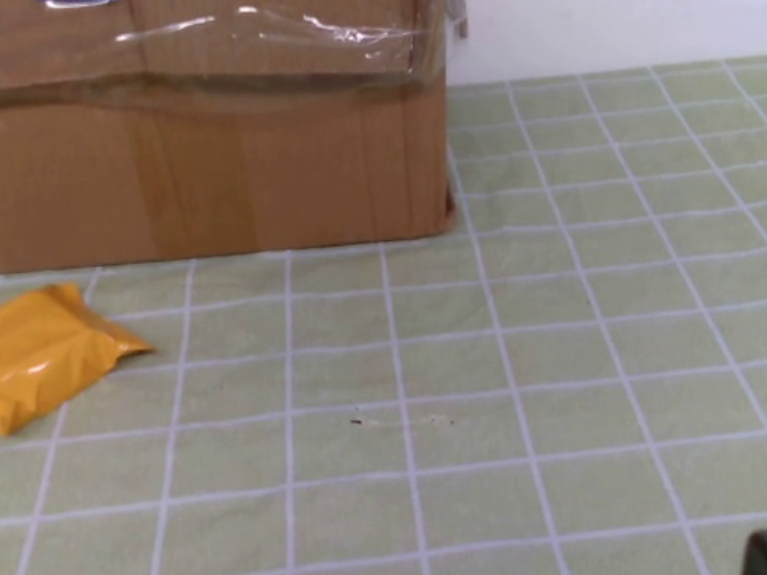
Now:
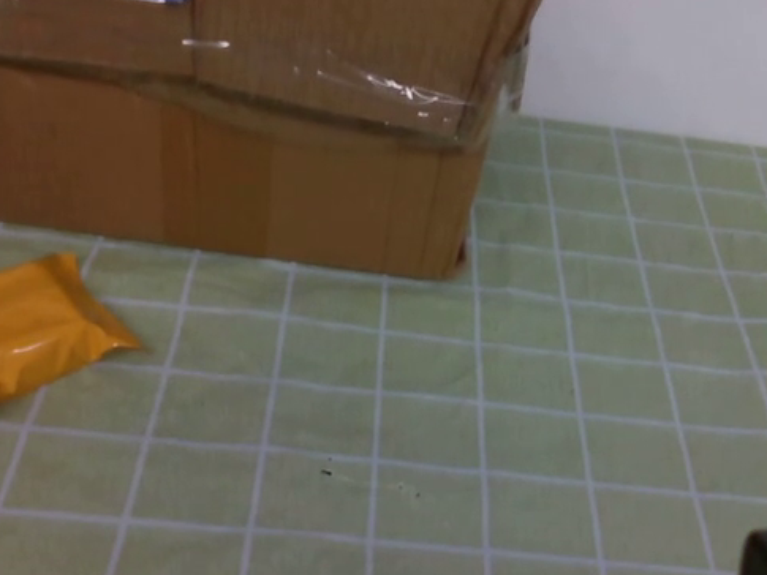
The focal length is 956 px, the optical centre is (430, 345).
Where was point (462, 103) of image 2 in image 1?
[408, 33]
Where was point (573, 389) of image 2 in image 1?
[588, 300]
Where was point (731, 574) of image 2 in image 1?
out of view
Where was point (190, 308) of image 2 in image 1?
[195, 308]
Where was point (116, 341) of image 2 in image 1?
[126, 345]
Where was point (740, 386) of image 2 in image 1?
[758, 262]
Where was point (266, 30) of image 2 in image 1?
[201, 5]
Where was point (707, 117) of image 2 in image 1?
[668, 41]
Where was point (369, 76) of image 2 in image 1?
[310, 27]
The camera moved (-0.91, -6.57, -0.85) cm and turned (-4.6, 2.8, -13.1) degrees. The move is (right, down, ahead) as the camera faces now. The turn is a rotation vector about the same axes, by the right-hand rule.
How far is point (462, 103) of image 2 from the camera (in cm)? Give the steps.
Match in image 1: (408, 33)
Lens distortion: small
Corrected for the turn = (408, 33) rotated by (4.6, -2.8, 13.1) degrees = (443, -56)
Shift in y = -56 - 103 = -159 px
Pixels from centre = -56 - 345 = -401 px
Depth = (focal length * move down - pixels from centre * move ahead) / shift = (956 * (-6.57) - (-401) * (-0.85)) / (-159) = (-6280.92 - 340.85) / (-159) = -6621.77 / (-159) = 41.6 cm
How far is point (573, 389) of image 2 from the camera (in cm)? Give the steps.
Match in image 1: (588, 300)
Lens distortion: small
Corrected for the turn = (588, 300) rotated by (4.6, -2.8, 13.1) degrees = (556, 256)
Shift in y = 256 - 389 = -133 px
Pixels from centre = 256 - 345 = -89 px
Depth = (focal length * move down - pixels from centre * move ahead) / shift = (956 * (-6.57) - (-89) * (-0.85)) / (-133) = (-6280.92 - 75.65) / (-133) = -6356.57 / (-133) = 47.8 cm
